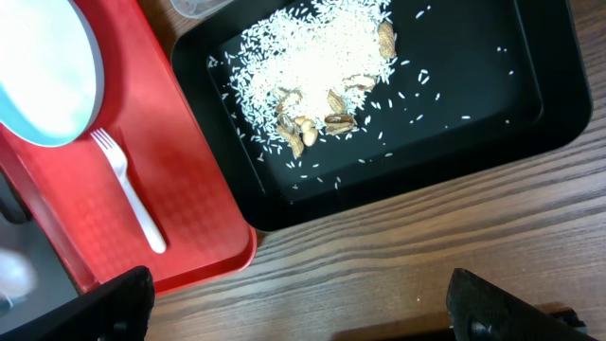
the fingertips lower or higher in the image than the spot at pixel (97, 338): higher
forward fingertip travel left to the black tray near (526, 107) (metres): 0.16
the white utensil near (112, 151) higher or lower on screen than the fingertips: higher
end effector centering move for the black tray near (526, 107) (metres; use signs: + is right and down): [0.17, -0.02]
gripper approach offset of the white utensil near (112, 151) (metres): 0.25
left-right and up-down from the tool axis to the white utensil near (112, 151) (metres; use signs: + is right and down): [-0.21, 0.05]
